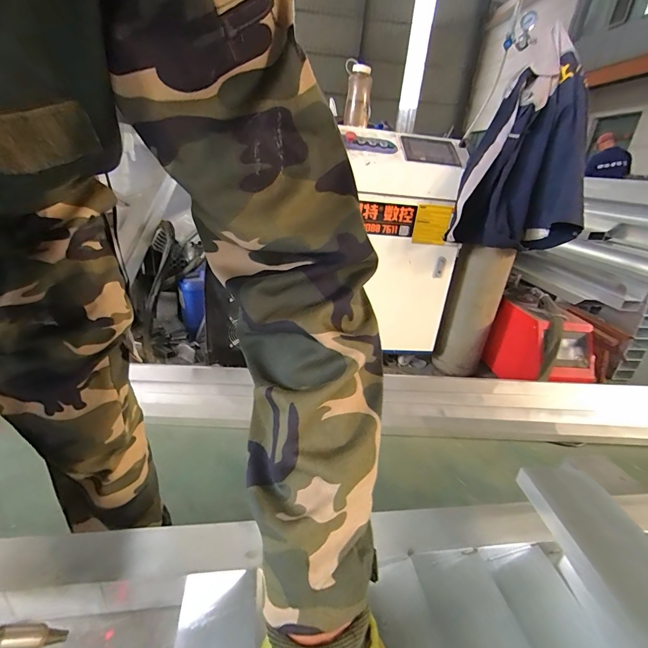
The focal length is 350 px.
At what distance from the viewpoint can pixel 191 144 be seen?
194 mm

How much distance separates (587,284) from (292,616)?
2109mm

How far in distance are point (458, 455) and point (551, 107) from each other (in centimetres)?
115.4

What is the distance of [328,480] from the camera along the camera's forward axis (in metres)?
0.229

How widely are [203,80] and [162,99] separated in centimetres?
2.3

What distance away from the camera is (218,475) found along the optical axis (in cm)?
100.7

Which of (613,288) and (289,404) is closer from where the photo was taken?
(289,404)

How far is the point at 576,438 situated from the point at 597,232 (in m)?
1.204

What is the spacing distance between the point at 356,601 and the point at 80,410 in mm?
429

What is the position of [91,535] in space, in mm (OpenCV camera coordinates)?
(-240, 218, 359)

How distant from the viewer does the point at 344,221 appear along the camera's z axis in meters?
0.232

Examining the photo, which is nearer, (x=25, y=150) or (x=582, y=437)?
(x=25, y=150)

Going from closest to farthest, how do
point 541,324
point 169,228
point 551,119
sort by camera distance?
1. point 551,119
2. point 541,324
3. point 169,228

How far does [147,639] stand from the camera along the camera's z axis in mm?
324

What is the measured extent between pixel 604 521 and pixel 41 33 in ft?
1.810

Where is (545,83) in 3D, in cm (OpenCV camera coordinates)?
(66.6, -72.3, 103.5)

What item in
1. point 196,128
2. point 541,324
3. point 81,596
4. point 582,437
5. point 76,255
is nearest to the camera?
point 196,128

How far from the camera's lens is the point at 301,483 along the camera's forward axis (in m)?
0.239

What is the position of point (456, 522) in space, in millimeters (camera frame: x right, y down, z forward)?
(157, 236, 418)

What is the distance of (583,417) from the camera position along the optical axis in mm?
1307

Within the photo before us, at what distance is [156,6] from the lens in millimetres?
147

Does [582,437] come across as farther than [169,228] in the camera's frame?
No

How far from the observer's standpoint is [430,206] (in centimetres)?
126.3
